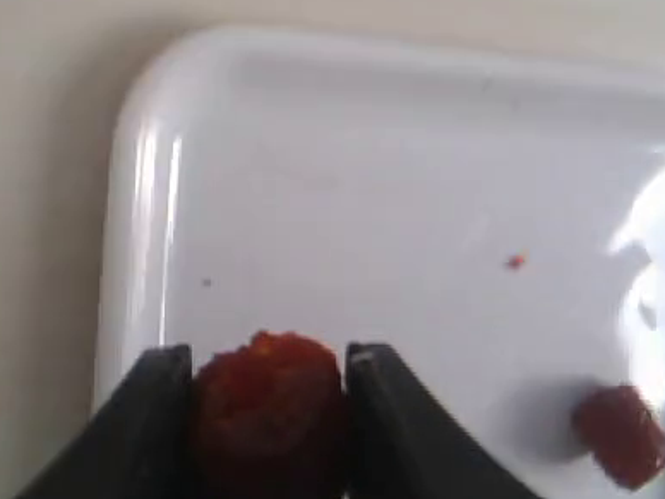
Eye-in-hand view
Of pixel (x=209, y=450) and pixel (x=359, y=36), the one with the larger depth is pixel (x=359, y=36).
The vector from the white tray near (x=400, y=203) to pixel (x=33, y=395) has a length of 0.104 metres.
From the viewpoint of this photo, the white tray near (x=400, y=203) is 0.226 metres away.
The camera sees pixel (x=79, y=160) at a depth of 0.195 metres.
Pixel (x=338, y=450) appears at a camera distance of 0.107 metres.
